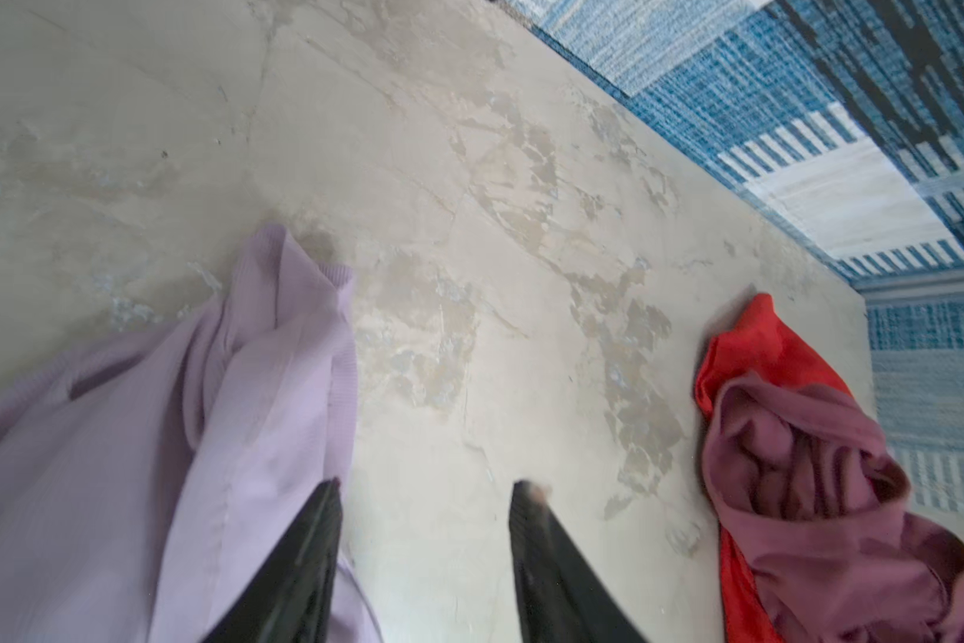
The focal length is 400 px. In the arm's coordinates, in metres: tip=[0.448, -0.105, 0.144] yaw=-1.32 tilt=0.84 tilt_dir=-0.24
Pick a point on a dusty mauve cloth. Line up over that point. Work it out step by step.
Dusty mauve cloth: pixel (861, 573)
Spot straight below the gripper: (315, 450)
Offset right in the picture ≈ 0.370 m
Offset up in the picture ≈ -0.092 m
Picture right, in the arm's axes = (cos(yaw), sin(yaw)) = (cos(-1.32), sin(-1.32)) = (0.248, -0.969)
Picture up, in the arm's axes = (-sin(yaw), cos(yaw)) = (0.969, 0.248)
Move = offset right · picture right + offset up · picture up = 0.370 · (0.248, -0.969) + (-0.092) · (0.969, 0.248) = (0.003, -0.381) m
Target = tip + move = (0.448, -0.105) + (0.003, -0.381) = (0.451, -0.486) m
Length of the move = √(0.003² + (-0.381)²) = 0.381 m
Lined up before moving (within 0.02 m)? 0.381 ≥ 0.02, so no
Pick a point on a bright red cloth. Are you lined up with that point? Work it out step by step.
Bright red cloth: pixel (759, 346)
Spot straight below the gripper: (315, 450)
Offset right in the picture ≈ 0.426 m
Offset up in the picture ≈ 0.061 m
Picture right, in the arm's axes = (cos(yaw), sin(yaw)) = (cos(-1.32), sin(-1.32)) = (0.248, -0.969)
Picture up, in the arm's axes = (-sin(yaw), cos(yaw)) = (0.969, 0.248)
Move = offset right · picture right + offset up · picture up = 0.426 · (0.248, -0.969) + 0.061 · (0.969, 0.248) = (0.165, -0.398) m
Target = tip + move = (0.448, -0.105) + (0.165, -0.398) = (0.613, -0.503) m
Length of the move = √(0.165² + (-0.398)²) = 0.431 m
Lined up (within 0.02 m)? 0.431 ≥ 0.02, so no
